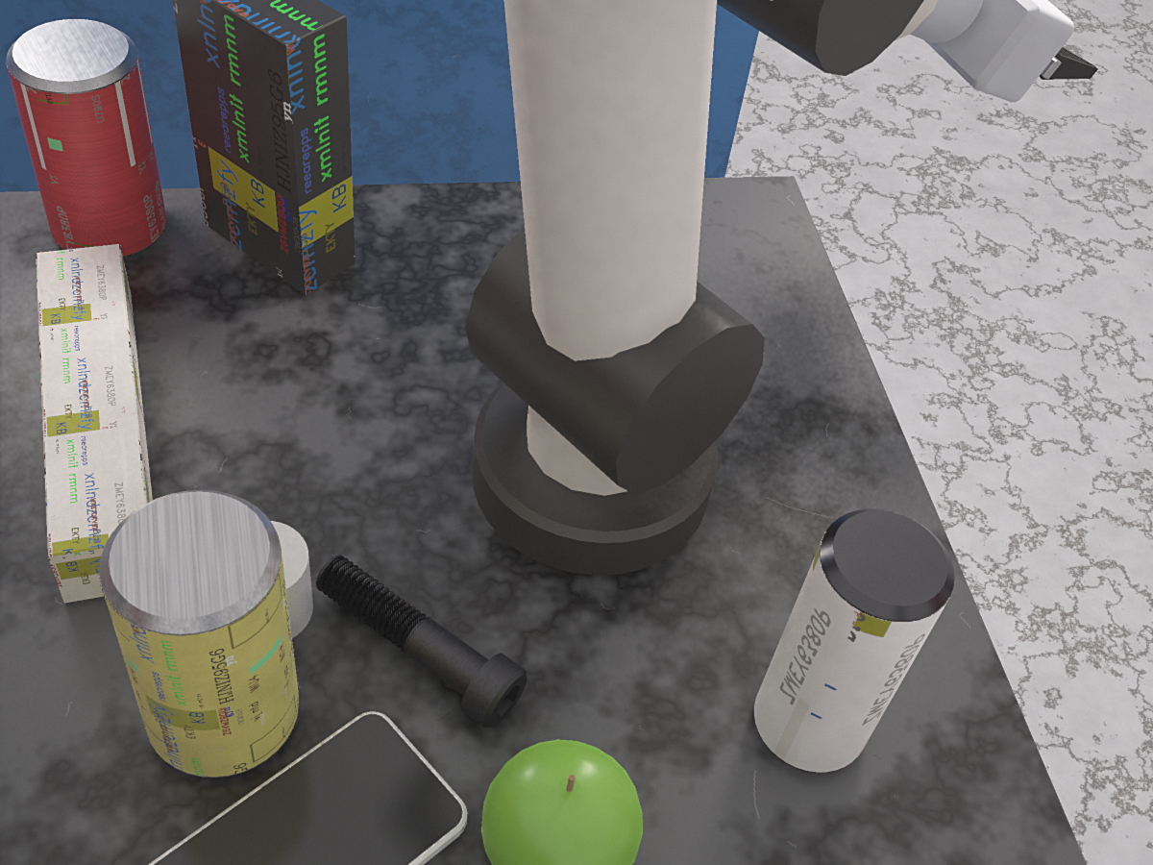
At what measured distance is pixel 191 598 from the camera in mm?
470

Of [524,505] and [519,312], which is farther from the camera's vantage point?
[524,505]

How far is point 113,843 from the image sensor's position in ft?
1.74

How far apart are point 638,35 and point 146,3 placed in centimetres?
57.0

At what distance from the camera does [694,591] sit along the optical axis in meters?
0.64

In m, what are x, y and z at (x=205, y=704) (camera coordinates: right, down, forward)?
(-0.145, 0.106, 0.503)

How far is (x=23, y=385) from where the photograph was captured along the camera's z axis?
685 millimetres

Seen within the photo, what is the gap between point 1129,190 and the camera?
2.43 metres

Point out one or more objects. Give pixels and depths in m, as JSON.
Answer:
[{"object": "box", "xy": [272, 131], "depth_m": 0.677}]

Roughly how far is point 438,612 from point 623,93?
0.28m

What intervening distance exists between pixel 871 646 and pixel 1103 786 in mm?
1275

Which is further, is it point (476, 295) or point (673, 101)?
point (476, 295)

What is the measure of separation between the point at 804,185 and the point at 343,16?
5.867 ft

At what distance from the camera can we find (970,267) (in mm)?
2233

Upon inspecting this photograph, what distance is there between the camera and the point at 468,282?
2.538ft

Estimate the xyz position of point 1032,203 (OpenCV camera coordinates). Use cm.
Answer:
(83.9, -42.2, 237.3)

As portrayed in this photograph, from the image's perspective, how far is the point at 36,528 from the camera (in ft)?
2.06

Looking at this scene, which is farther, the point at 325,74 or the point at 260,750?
the point at 325,74
